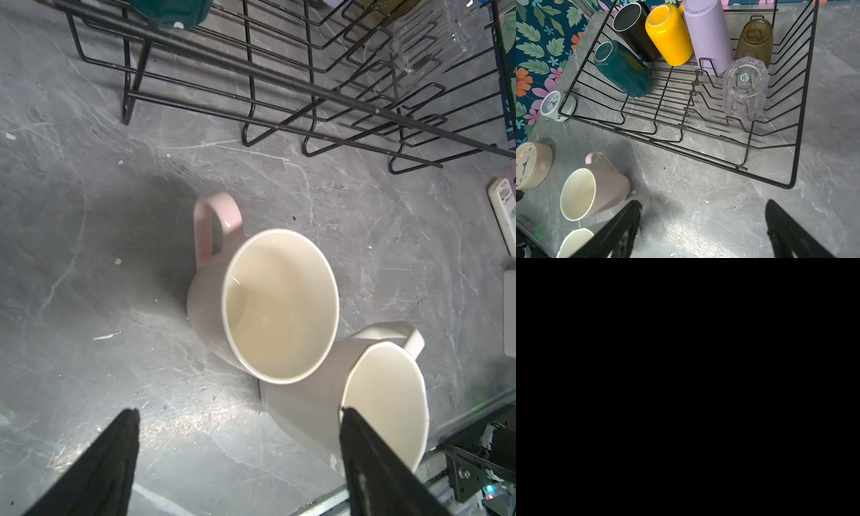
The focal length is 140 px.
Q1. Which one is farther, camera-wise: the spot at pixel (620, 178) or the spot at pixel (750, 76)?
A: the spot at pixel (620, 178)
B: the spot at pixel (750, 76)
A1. A

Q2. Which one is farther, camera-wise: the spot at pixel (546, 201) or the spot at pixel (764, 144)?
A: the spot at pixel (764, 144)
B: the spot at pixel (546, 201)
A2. B

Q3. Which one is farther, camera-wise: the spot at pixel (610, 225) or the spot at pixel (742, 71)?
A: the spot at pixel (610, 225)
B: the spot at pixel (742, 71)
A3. B

